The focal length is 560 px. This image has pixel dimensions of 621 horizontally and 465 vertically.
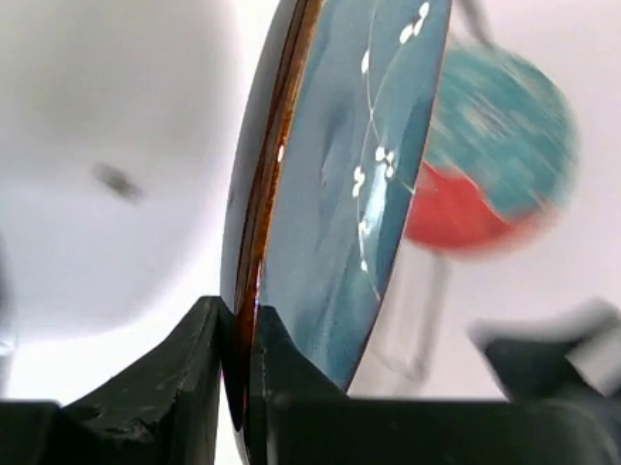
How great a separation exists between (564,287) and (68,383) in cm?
62.8

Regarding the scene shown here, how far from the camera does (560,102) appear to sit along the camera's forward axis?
59.5cm

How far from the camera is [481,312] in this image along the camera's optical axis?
0.769m

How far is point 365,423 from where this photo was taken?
0.034m

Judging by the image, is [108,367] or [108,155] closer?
[108,155]

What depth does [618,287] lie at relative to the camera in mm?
707

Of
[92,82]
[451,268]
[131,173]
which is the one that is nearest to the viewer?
[92,82]

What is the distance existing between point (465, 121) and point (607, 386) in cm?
34.6

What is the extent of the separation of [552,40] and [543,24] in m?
0.023

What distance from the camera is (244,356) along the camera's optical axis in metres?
0.114

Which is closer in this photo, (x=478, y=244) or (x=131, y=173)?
(x=131, y=173)

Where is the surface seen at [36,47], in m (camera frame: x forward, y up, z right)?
(0.241, 0.083, -0.123)

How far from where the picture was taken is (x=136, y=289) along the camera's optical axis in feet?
1.111

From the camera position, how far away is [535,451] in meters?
0.033

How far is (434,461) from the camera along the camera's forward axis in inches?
1.28

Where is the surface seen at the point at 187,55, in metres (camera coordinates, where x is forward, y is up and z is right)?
(0.352, 0.112, -0.078)

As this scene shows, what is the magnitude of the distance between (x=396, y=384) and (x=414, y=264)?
0.178 meters

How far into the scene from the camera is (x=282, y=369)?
3.70 inches

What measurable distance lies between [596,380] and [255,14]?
340 mm

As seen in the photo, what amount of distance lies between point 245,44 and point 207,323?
1.116ft

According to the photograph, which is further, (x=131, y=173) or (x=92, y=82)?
(x=131, y=173)

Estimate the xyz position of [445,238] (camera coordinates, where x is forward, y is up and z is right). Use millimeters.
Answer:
(626, -8, 147)

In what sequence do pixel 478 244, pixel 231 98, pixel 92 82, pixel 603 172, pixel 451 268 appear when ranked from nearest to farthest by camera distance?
pixel 92 82 < pixel 231 98 < pixel 478 244 < pixel 603 172 < pixel 451 268
